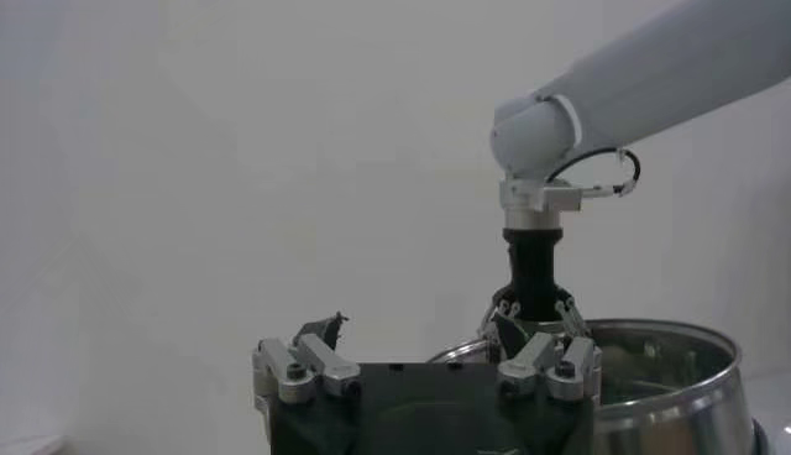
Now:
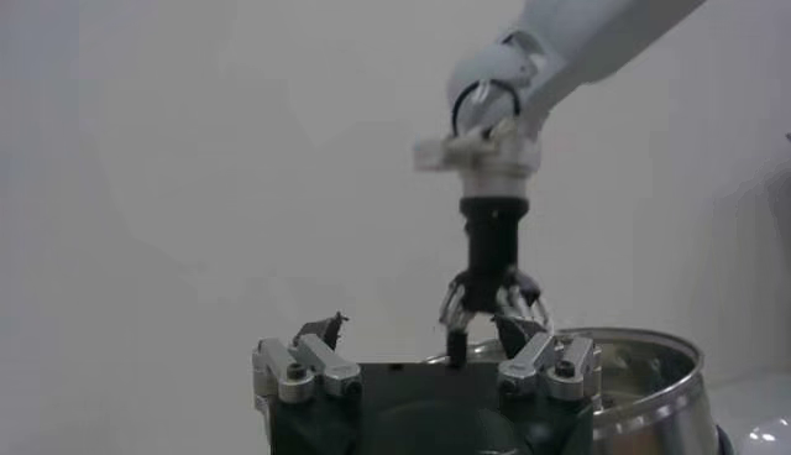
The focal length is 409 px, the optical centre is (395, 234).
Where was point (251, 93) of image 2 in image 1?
[287, 86]
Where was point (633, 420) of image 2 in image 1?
[667, 411]
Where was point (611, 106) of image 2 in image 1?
hidden
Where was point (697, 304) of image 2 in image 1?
[734, 297]
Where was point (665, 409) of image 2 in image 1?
[701, 402]
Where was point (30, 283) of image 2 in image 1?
[87, 269]
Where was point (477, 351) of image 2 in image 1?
hidden
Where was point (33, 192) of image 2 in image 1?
[88, 184]
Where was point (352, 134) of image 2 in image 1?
[385, 125]
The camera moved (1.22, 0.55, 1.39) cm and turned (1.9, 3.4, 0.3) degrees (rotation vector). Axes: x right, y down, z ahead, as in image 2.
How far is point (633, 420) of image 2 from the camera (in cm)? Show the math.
In image 1: (667, 411)
Lens distortion: small
With the camera's turn undone = (667, 411) rotated by (-1.9, -3.4, -0.3) degrees = (638, 419)
Shift in x = 638 − 633 = 5 px, too small to triangulate
Depth ≈ 24.3 cm
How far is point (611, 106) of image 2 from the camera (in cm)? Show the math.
In image 1: hidden, so can't triangulate
Depth ≈ 81.6 cm
